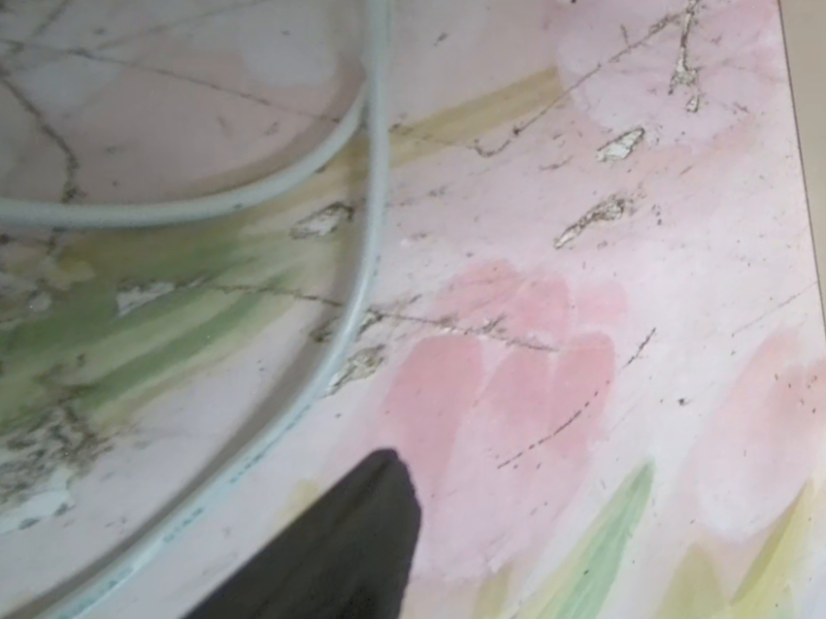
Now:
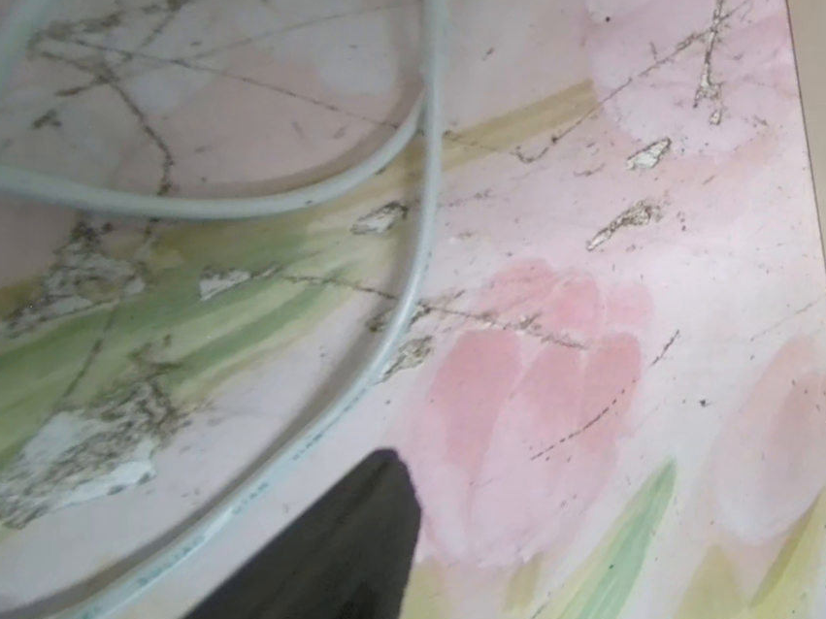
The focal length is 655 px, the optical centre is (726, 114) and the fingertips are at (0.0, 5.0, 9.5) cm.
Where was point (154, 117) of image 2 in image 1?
[54, 116]
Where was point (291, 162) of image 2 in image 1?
[218, 162]
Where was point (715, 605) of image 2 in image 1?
[696, 604]
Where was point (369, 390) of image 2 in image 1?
[314, 405]
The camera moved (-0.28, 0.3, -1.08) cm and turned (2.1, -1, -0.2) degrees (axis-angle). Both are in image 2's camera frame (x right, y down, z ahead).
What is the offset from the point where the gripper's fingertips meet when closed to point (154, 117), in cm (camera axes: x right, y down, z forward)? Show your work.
Same point in image 1: (54, 116)
Lens distortion: small
Corrected for the turn = (54, 116) rotated by (-2.1, 1, 0.2) degrees = (77, 137)
Disparity in x = 77 - 154 = -77 px
Pixels from centre = 77 - 726 = -649 px
Depth = (focal length × move right - pixels from centre × move ahead) / disparity = (655 × (-0.28) - (-649) × (-1.08)) / (-77) = (-183.4 - 700.92) / (-77) = -884.32 / (-77) = 11.5 cm
Right of the camera = (x - centre x) × depth / focal length = (154 - 726) × 11.5 / 655 = -10.0 cm
Down from the camera = (y - centre y) × depth / focal length = (117 - 114) × 11.5 / 655 = 0.1 cm
Offset = (right, down, depth) - fingertips = (-10.0, 0.1, 11.5) - (0.0, 5.0, 9.5) = (-10.0, -4.9, 2.0) cm
Is that point where the fingertips would close? no
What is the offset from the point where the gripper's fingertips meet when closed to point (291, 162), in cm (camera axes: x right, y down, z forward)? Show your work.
Same point in image 1: (218, 162)
Lens distortion: small
Corrected for the turn = (218, 162) rotated by (-2.1, 1, 0.2) degrees = (234, 184)
Disparity in x = 234 - 291 = -57 px
Pixels from centre = 234 - 726 = -492 px
Depth = (focal length × move right - pixels from centre × move ahead) / disparity = (655 × (-0.28) - (-492) × (-1.08)) / (-57) = (-183.4 - 531.36) / (-57) = -714.76 / (-57) = 12.5 cm
Right of the camera = (x - centre x) × depth / focal length = (291 - 726) × 12.5 / 655 = -8.3 cm
Down from the camera = (y - centre y) × depth / focal length = (162 - 114) × 12.5 / 655 = 0.9 cm
Offset = (right, down, depth) - fingertips = (-8.3, 0.9, 12.5) - (0.0, 5.0, 9.5) = (-8.3, -4.1, 3.0) cm
Is that point where the fingertips would close? no
